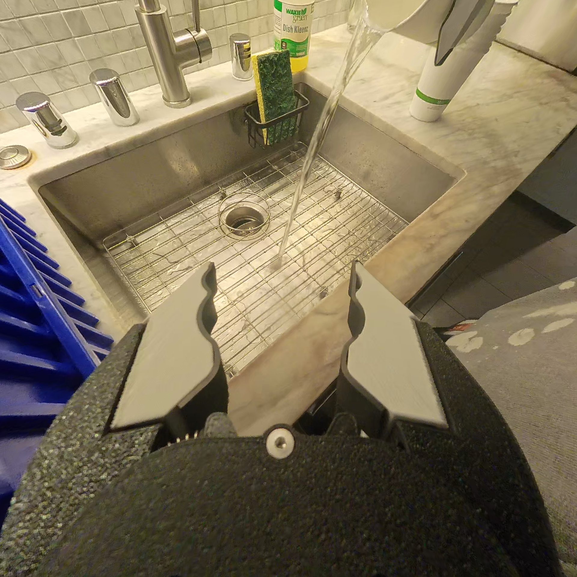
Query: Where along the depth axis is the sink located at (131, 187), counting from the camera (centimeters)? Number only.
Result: 46.8
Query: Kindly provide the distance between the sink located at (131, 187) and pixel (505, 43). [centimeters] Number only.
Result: 106.3
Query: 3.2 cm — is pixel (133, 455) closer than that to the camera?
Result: no
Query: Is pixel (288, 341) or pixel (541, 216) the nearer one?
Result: pixel (288, 341)
